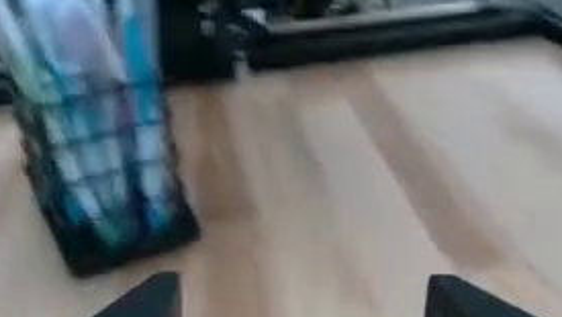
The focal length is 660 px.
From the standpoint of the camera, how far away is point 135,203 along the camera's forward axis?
36.3cm

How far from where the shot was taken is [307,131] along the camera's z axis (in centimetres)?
53.0

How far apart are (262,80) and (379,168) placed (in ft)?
0.749

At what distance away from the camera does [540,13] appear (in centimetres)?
71.0

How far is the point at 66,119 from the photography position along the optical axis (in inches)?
12.98

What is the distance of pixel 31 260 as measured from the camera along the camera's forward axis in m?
0.389

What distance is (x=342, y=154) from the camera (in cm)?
48.9

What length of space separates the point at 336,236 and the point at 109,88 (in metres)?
0.153

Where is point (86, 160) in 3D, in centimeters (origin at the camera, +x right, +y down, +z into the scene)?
(-10.2, 0.1, 34.1)

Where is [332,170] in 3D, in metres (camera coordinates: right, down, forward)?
(0.035, 0.009, 0.465)

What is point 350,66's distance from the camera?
67.3 centimetres

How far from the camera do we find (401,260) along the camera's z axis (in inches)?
14.20

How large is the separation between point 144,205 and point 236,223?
6.6 cm

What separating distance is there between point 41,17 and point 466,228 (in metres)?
0.254

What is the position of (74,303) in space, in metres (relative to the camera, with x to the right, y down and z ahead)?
(-0.111, 0.078, 0.347)

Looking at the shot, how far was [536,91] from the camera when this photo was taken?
22.39 inches

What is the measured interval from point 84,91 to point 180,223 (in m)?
0.098

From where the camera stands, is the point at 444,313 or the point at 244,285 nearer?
the point at 444,313

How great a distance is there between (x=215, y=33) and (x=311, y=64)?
10.4cm
